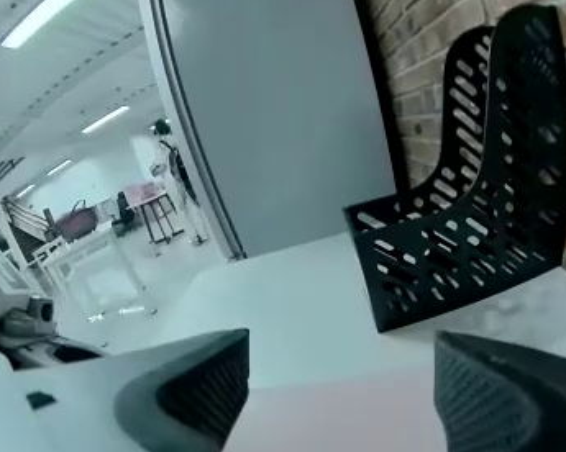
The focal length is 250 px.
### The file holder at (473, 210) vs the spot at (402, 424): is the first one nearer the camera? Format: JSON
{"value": false}

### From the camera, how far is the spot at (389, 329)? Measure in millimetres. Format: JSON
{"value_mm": 246}

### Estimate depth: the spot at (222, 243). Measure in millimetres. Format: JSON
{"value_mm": 742}

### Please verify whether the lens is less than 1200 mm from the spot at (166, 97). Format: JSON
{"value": true}

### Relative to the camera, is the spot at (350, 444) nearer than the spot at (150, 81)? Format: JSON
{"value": true}

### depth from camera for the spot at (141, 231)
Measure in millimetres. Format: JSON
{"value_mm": 4821}

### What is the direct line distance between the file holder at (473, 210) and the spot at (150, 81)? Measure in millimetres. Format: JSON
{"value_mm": 4980}

